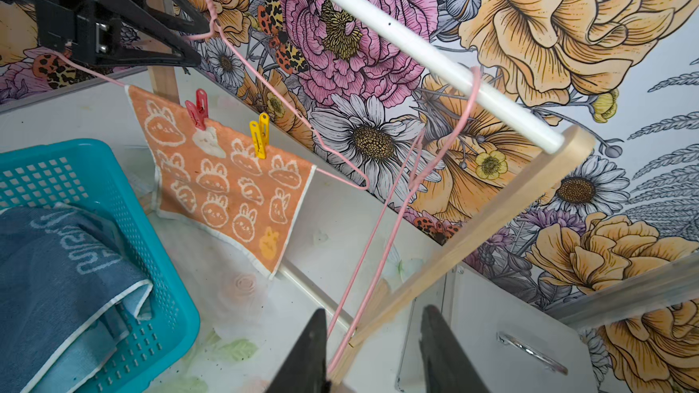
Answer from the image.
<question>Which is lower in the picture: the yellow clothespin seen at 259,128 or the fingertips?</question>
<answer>The fingertips.</answer>
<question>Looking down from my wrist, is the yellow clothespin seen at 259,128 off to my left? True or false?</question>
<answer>True.</answer>
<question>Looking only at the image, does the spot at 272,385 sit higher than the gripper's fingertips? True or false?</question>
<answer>False.</answer>
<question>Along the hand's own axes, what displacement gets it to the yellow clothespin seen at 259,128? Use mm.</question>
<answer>150 mm to the left; 24 mm down; 258 mm forward.</answer>
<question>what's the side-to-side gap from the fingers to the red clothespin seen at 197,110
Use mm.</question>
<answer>225 mm to the left.</answer>
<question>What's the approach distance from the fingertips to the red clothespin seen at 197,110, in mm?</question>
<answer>263 mm.</answer>
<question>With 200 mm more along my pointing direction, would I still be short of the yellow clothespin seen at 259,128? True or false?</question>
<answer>True.</answer>
